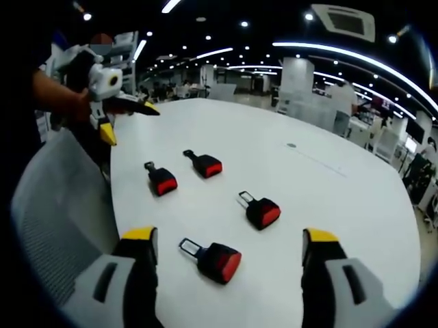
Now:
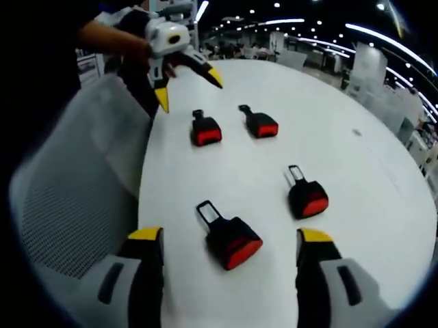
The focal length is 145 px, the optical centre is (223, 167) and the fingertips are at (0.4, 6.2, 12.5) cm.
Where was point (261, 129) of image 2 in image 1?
[208, 169]
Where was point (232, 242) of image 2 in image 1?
[218, 260]
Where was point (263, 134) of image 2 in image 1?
[210, 173]
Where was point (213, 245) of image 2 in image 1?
[204, 269]
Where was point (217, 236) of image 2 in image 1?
[203, 261]
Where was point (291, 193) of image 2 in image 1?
[248, 213]
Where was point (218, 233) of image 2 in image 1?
[204, 258]
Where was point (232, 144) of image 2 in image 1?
[187, 188]
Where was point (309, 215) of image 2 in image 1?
[268, 224]
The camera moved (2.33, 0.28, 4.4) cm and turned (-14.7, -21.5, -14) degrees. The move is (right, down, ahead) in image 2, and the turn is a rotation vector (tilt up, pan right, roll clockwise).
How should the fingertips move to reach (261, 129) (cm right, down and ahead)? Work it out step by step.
Match in image 1: (208, 169)
Lens distortion: small
Corrected for the turn = (208, 169) rotated by (14.7, 21.5, 14) degrees = (268, 133)
Shift in x = 268 - 261 = 7 px, too small to triangulate
Estimated depth ≈ 26.3 cm
Right of the camera ≈ 7.3 cm
Down from the camera ≈ -7.2 cm
Offset = (right, down, depth) - fingertips = (7.3, -7.2, 26.3) - (0.4, 6.2, 12.5) = (6.9, -13.4, 13.8) cm
Would closing now pinch that exact spot? no
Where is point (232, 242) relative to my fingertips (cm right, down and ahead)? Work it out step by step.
Match in image 1: (218, 260)
Lens distortion: too large to triangulate
Estimated depth ≈ 12.9 cm
Right of the camera ≈ 0.9 cm
Down from the camera ≈ 7.4 cm
Offset = (right, down, depth) - fingertips = (0.9, 7.4, 12.9) - (0.4, 6.2, 12.5) = (0.5, 1.2, 0.4) cm
Would closing now pinch that exact spot? maybe
